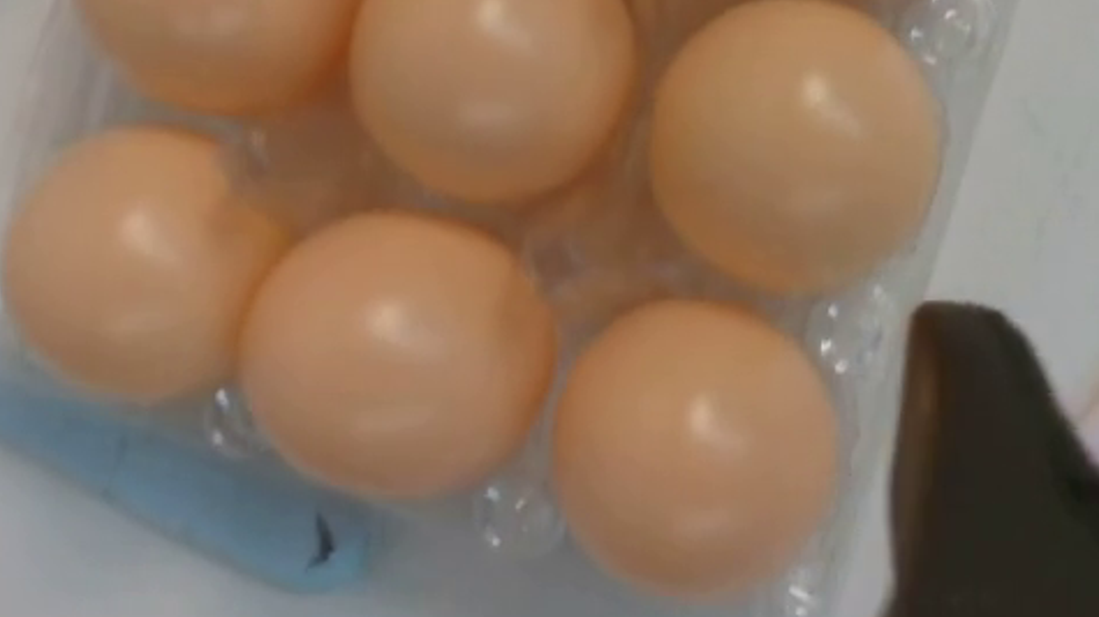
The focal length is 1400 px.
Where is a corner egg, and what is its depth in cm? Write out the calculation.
Position in the image: (695, 451)
Opposite edges: (696, 301), (696, 595)
Size in pixels = 595 - 301 = 294 px
True size: about 4.2 cm
Depth = focal length * true size / size in pixels = 1400 * 4.2 / 294 = 20.0 cm
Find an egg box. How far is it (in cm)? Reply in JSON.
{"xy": [956, 28], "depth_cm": 24.7}
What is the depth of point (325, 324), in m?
0.21
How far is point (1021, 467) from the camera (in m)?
0.08
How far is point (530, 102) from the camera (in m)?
0.21
